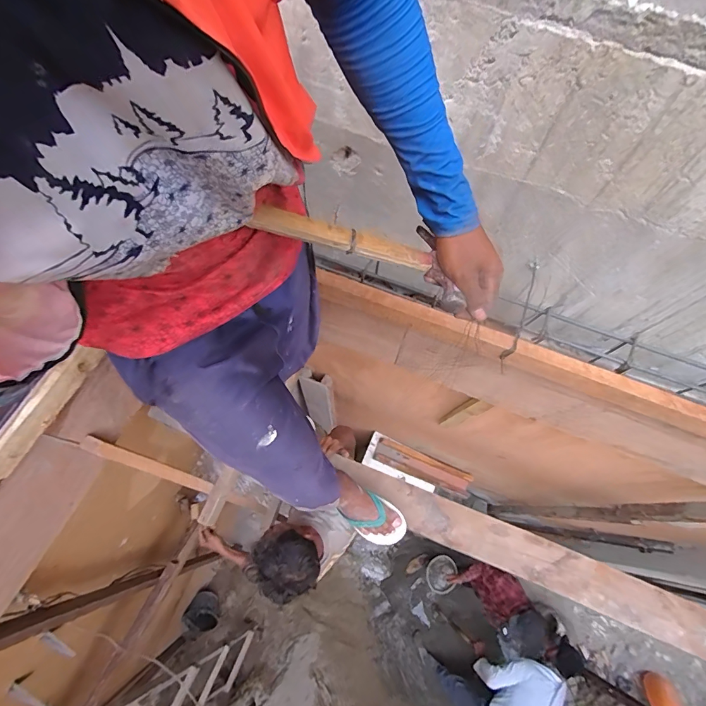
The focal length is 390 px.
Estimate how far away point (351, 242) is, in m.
0.449
